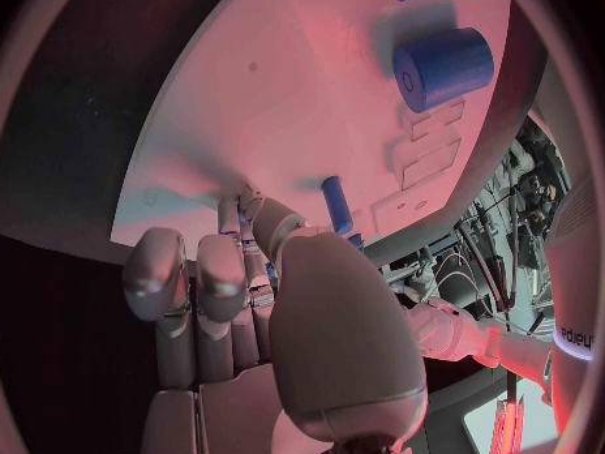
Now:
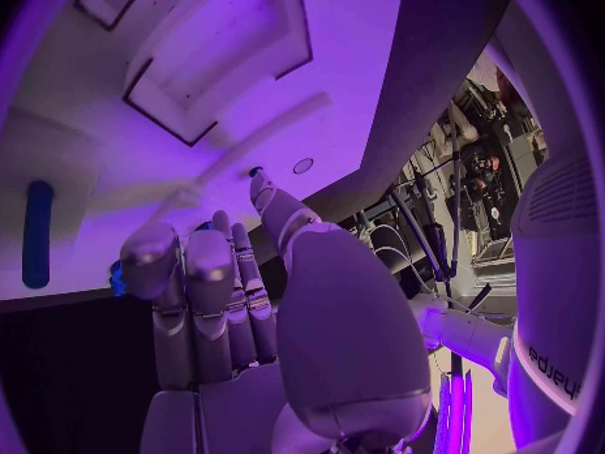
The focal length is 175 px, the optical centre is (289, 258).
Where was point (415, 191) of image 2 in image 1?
[478, 225]
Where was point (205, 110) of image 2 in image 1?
[412, 176]
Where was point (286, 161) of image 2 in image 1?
[415, 202]
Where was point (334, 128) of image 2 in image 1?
[440, 184]
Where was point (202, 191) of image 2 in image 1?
[371, 212]
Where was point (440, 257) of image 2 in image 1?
[500, 288]
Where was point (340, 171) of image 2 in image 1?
[433, 209]
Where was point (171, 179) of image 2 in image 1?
[365, 201]
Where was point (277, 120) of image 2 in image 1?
[421, 181]
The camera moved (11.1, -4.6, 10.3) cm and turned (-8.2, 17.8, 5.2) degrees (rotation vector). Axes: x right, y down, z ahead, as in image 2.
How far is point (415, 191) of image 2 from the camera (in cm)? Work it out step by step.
Same point in image 1: (478, 225)
Lens distortion: too large to triangulate
Estimated depth ≈ 65.3 cm
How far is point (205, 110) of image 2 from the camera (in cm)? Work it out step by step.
Same point in image 1: (412, 176)
Lens distortion: too large to triangulate
Estimated depth ≈ 6.6 cm
